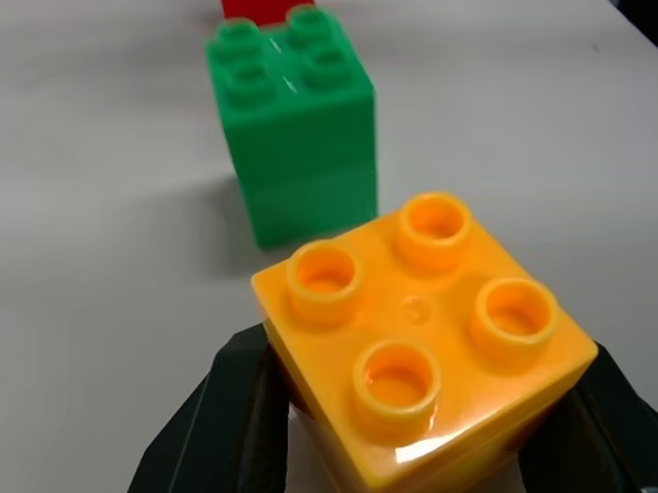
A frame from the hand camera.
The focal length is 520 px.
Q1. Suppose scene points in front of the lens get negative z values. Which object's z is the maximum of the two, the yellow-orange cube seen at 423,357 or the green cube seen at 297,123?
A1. The yellow-orange cube

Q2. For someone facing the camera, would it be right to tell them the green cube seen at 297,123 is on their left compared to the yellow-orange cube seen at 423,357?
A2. No

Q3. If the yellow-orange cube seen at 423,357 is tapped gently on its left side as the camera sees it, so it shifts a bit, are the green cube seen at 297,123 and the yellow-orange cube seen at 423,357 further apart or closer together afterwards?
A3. Further apart

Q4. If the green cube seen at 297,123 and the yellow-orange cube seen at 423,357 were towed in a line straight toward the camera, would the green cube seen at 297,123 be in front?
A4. No

